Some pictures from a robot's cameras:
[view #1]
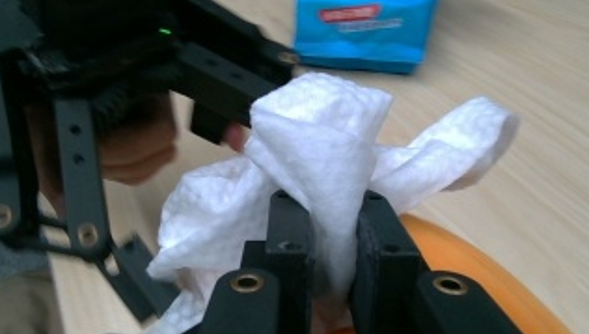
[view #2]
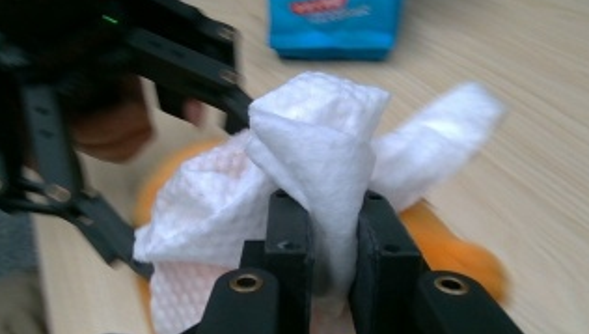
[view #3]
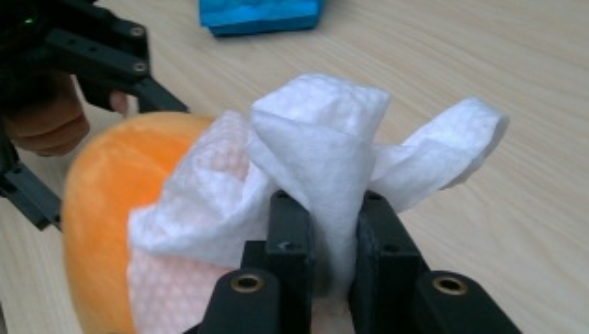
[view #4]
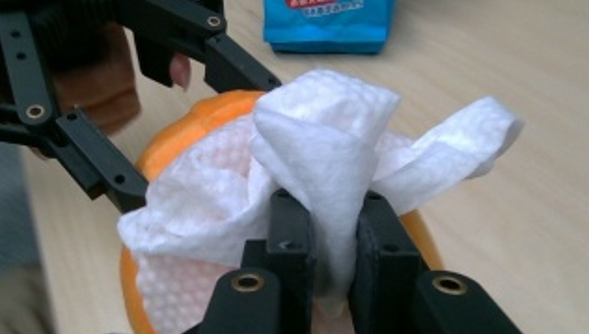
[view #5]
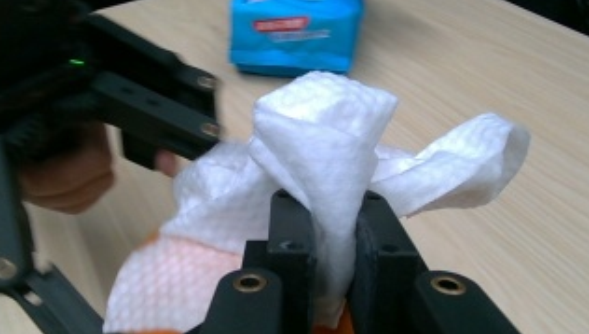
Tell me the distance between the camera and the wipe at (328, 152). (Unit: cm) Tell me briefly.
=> Estimated at 8.8 centimeters.
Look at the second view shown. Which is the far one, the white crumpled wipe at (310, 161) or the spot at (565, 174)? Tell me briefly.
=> The spot at (565, 174), by depth.
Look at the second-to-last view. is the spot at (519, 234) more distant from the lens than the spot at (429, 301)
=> yes
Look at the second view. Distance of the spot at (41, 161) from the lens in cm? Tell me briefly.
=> I'd say 14.3 centimeters.
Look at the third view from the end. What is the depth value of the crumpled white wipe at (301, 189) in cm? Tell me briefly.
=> Around 9.1 centimeters.
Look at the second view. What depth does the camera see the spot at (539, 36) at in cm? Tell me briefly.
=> Roughly 37.5 centimeters from the viewpoint.
